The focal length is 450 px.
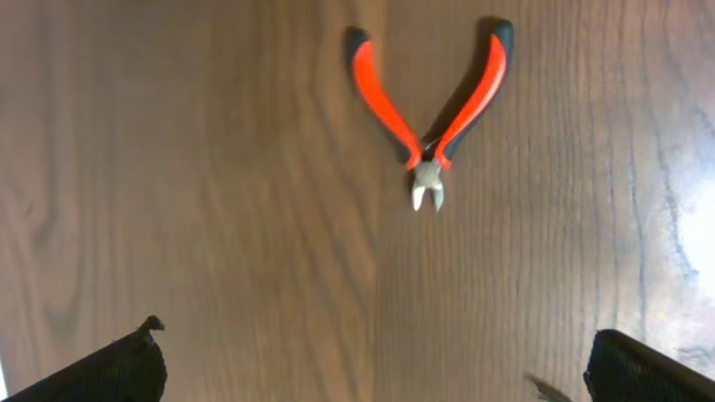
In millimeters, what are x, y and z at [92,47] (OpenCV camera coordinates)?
(-179, -104, 306)

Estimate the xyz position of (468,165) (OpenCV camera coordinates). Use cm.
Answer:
(6.4, -2.0, 25.4)

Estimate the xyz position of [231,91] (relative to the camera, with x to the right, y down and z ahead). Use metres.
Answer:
(-0.080, -0.070, 0.285)

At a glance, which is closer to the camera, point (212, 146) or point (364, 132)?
point (364, 132)

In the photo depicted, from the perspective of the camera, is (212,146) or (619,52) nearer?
(619,52)

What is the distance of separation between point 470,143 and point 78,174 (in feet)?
0.93

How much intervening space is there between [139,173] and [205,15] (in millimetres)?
121

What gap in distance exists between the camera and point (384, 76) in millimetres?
256

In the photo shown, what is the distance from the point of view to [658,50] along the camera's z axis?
0.21 m

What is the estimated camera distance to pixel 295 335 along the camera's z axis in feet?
1.04

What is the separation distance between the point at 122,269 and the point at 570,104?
332mm

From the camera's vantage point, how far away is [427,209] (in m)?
0.27

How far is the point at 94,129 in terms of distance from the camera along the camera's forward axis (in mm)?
322

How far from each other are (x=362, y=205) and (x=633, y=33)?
0.17 metres

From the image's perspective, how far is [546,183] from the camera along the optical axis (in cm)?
24.4

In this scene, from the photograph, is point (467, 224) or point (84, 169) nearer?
point (467, 224)

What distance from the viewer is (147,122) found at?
0.31m

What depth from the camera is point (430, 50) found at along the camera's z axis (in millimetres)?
245

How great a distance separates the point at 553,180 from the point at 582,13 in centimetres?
8.7

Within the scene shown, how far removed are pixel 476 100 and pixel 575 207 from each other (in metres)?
0.08

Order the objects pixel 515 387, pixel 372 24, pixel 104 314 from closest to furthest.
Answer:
pixel 372 24 < pixel 515 387 < pixel 104 314

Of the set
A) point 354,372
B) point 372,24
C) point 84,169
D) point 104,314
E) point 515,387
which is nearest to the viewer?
point 372,24

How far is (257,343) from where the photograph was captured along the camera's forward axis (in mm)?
328
